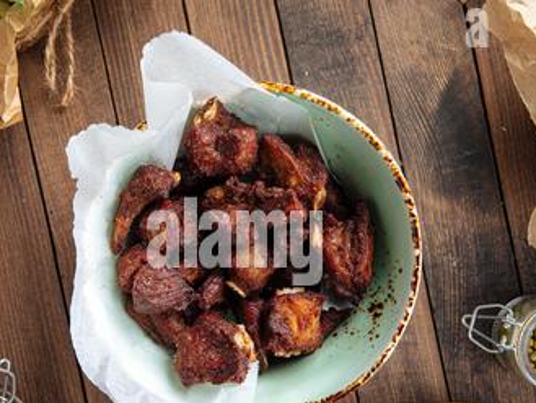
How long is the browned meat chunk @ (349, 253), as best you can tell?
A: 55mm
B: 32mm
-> A
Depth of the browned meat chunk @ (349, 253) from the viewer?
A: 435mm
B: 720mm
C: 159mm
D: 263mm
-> B
